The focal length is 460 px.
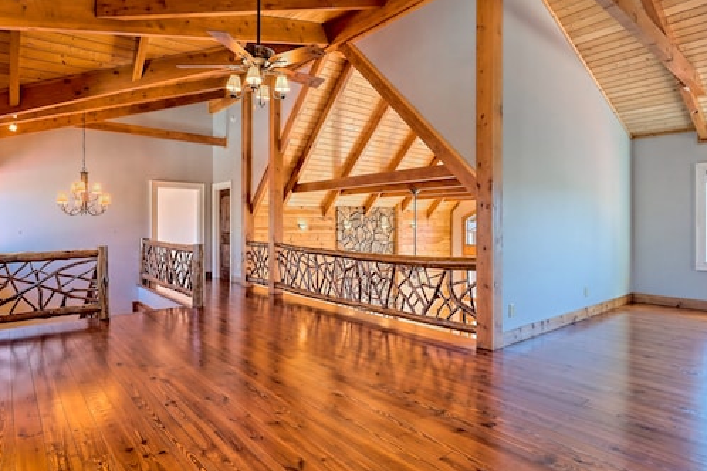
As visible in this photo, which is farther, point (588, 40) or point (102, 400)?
point (588, 40)

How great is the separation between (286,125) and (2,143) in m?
5.23

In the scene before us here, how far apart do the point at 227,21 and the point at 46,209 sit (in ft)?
19.6

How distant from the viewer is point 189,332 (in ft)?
15.9

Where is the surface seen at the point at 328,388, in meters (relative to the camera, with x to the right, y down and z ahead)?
(-0.18, 1.10, 3.28)

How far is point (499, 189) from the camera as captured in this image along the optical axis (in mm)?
4307

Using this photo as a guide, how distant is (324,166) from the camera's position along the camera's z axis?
8490 millimetres

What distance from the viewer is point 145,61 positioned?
5.64 metres

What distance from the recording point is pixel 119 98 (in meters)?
6.78

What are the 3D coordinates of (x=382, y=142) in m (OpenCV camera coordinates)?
(0.55, -1.76, 8.64)

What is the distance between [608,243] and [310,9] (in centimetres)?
499

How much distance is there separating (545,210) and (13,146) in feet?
29.4

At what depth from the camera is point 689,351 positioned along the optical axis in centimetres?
438

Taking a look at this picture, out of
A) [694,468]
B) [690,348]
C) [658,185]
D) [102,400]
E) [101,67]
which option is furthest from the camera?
[658,185]

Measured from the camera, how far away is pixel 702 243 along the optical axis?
257 inches

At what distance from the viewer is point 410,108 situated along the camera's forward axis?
16.9 ft

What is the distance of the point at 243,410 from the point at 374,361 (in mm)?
1364

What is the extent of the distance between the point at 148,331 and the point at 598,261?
564 centimetres

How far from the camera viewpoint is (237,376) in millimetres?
3482

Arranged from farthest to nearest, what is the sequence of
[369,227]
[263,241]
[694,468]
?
[369,227] → [263,241] → [694,468]

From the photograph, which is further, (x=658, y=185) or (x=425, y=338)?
(x=658, y=185)

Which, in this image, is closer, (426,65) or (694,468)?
(694,468)

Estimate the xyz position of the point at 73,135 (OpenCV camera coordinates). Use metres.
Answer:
(-5.46, -1.94, 8.78)
